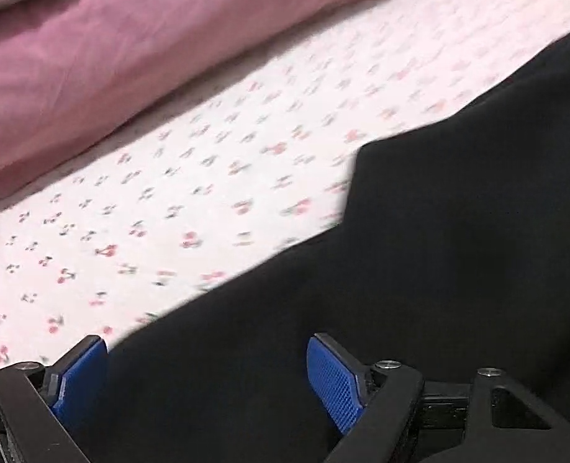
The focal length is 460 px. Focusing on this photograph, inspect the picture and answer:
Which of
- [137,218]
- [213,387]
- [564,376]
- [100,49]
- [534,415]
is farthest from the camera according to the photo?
[100,49]

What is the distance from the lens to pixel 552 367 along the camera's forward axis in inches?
6.16

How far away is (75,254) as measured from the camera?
305 millimetres

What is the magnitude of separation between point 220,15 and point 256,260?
11.40 inches

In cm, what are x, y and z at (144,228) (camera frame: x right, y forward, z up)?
(-9.8, 31.3, 0.2)

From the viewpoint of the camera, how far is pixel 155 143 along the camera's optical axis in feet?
1.300

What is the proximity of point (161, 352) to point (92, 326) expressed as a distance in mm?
73

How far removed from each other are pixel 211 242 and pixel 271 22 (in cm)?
31.1

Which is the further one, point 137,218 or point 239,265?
point 137,218

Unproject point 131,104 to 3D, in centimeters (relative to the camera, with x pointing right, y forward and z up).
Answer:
(-14.5, 41.8, 12.3)

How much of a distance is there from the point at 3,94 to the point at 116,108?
4.32 inches

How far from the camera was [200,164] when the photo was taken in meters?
0.355

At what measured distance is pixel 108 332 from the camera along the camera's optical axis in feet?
0.820

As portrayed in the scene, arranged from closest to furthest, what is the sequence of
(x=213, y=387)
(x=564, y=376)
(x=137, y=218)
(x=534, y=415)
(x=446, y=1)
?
1. (x=534, y=415)
2. (x=564, y=376)
3. (x=213, y=387)
4. (x=137, y=218)
5. (x=446, y=1)

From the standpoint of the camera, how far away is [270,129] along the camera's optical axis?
1.222 feet

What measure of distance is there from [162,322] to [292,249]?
79mm

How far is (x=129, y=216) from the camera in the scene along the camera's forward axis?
1.069 feet

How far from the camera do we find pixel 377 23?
20.01 inches

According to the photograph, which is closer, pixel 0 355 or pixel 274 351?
pixel 274 351

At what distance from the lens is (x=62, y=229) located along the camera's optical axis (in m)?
0.331

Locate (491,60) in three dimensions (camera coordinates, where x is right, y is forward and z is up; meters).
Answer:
(0.203, 0.395, 0.161)

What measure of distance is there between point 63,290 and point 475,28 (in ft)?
1.587

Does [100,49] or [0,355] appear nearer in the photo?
[0,355]
